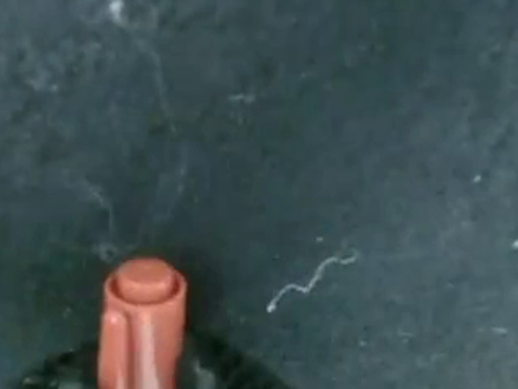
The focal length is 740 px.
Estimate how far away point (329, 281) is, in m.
0.115
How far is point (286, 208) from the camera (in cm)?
10.9
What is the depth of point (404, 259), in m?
0.112
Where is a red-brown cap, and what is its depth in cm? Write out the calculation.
Pixel: (144, 293)
Edge pixels: (98, 379), (175, 380)
Apparent size = √((175 − 98)² + (380 − 379)²) = 77 px
Physical size ≈ 1.2 cm
Distance = focal length × physical size ÷ apparent size = 740 × 1.2 ÷ 77 = 11.5 cm
